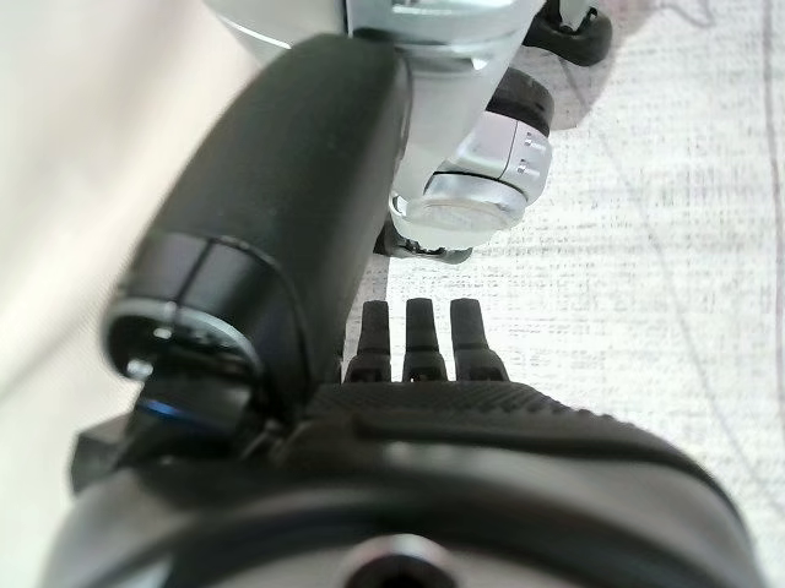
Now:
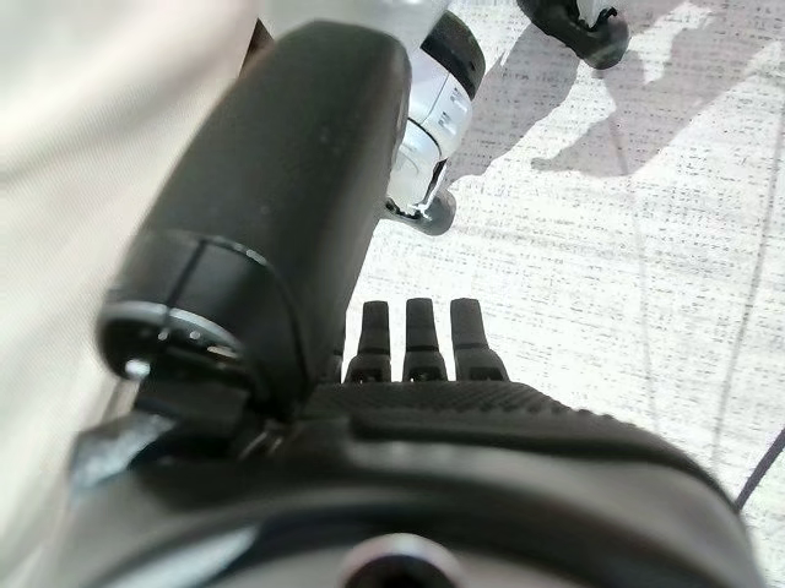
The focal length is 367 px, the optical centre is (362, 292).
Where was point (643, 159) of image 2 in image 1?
[650, 149]
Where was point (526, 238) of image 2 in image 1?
[552, 248]
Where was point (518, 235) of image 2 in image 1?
[543, 247]
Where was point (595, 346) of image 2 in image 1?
[646, 341]
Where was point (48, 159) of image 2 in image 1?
[85, 300]
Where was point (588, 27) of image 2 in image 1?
[572, 31]
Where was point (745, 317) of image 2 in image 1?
[783, 283]
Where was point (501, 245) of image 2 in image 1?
[528, 261]
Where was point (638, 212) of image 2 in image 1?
[658, 202]
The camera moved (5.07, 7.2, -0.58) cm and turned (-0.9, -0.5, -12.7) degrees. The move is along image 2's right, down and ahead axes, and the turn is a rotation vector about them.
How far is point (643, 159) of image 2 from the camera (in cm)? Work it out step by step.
Match in image 1: (650, 149)
Lens distortion: small
With the camera's turn undone = (650, 149) rotated by (0.9, 0.5, 12.7) degrees = (682, 209)
Disparity in y = 209 - 159 = 50 px
Pixels from centre = 209 - 292 = -83 px
Depth = (focal length * move down - pixels from centre * move ahead) / disparity = (367 * 7.2 - (-83) * (-0.58)) / 50 = (2642.4 - 48.14) / 50 = 2594.26 / 50 = 51.9 cm
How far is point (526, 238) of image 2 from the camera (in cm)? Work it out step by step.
Match in image 1: (552, 248)
Lens distortion: small
With the camera's turn undone = (552, 248) rotated by (0.9, 0.5, 12.7) degrees = (562, 285)
Disparity in y = 285 - 238 = 47 px
Pixels from centre = 285 - 292 = -7 px
Depth = (focal length * move down - pixels from centre * move ahead) / disparity = (367 * 7.2 - (-7) * (-0.58)) / 47 = (2642.4 - 4.06) / 47 = 2638.34 / 47 = 56.1 cm
